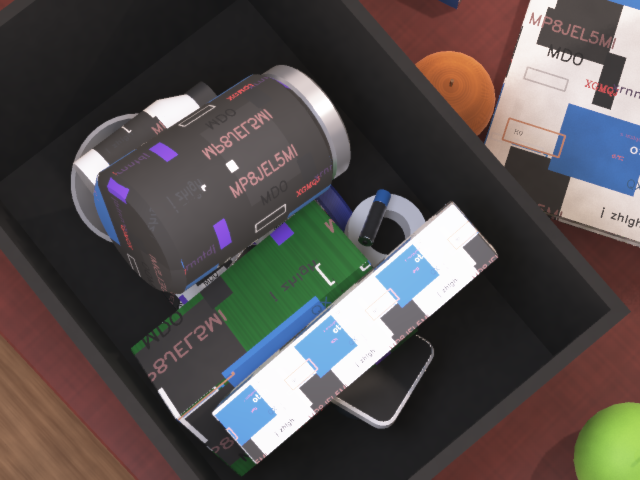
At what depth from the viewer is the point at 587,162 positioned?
101.8 cm

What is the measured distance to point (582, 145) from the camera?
1021 mm

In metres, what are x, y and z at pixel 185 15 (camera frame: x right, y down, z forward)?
(-0.100, -0.167, 1.016)

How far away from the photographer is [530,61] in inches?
40.75

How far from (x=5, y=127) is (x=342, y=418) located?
317 millimetres

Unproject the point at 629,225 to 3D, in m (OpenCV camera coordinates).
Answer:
(0.228, -0.011, 1.008)

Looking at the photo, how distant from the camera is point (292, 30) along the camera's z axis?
1.001m

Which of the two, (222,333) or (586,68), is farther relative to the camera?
(586,68)

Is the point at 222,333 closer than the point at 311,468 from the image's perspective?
Yes

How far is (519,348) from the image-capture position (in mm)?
1003

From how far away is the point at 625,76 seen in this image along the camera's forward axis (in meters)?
1.032

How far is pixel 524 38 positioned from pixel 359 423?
0.316 meters

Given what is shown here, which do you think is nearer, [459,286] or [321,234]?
[459,286]

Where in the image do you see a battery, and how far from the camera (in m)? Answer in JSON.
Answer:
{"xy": [374, 218], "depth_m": 0.929}

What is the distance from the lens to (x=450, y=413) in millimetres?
994

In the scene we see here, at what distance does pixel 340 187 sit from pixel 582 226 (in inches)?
7.22

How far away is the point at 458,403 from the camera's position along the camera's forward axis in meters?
0.995

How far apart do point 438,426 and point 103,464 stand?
72.3 centimetres
